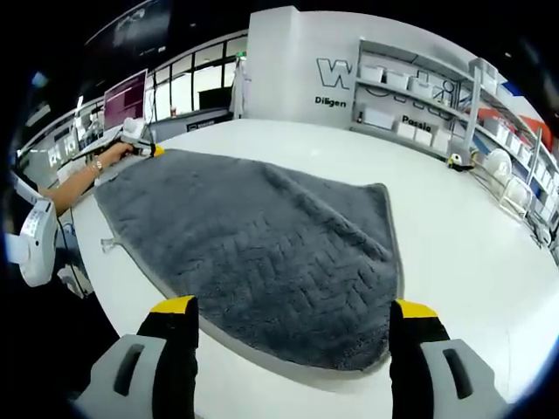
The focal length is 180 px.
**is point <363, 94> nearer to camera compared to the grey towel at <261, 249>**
no

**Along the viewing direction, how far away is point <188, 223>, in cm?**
Looks like 22.9 cm.

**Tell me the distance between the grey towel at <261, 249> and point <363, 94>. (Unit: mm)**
Straight line: 2759 mm.

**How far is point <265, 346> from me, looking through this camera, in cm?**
About 12.0 cm.

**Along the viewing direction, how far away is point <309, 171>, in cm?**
That's 40.1 cm.

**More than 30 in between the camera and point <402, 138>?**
yes

